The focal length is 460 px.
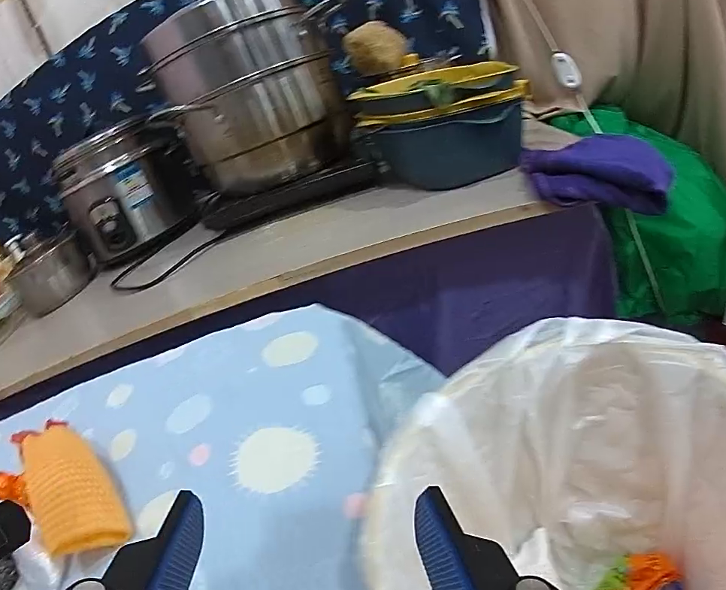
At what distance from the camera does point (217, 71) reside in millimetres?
601

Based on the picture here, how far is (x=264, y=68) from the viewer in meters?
0.611

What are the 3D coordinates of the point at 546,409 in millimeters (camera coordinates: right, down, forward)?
(127, 73, 296)

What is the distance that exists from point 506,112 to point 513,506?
45.1 centimetres

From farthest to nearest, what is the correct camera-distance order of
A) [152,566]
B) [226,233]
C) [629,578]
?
1. [226,233]
2. [629,578]
3. [152,566]

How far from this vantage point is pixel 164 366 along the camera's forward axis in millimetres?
466

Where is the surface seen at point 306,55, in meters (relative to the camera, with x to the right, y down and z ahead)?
(-0.073, -0.366, 0.633)

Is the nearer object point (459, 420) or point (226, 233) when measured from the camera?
point (459, 420)

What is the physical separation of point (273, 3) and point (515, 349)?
60.1 centimetres

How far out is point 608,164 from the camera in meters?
0.453

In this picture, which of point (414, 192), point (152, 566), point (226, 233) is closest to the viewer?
point (152, 566)

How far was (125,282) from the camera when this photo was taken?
711 millimetres

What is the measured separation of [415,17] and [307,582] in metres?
0.959

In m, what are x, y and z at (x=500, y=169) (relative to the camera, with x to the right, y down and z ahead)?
(0.186, -0.173, 0.595)

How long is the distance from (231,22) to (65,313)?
1.866 feet

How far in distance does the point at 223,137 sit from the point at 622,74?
80.0 cm

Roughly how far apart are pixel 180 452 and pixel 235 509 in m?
0.089

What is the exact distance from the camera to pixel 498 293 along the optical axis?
648 millimetres

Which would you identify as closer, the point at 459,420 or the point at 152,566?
the point at 152,566

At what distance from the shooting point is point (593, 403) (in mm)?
297

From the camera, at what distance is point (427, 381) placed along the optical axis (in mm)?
523

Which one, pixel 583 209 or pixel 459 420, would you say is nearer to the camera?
pixel 459 420

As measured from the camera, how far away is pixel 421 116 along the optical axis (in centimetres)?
52.6
